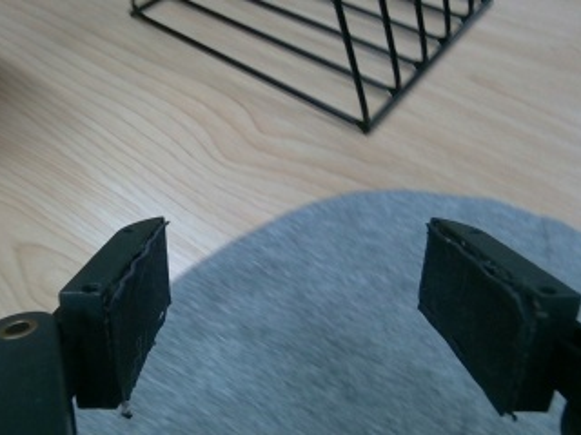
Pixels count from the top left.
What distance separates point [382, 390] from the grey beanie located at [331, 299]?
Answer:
About 36 millimetres.
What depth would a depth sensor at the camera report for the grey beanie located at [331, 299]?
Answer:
About 153 millimetres.
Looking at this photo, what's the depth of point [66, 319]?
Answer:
About 61 millimetres.
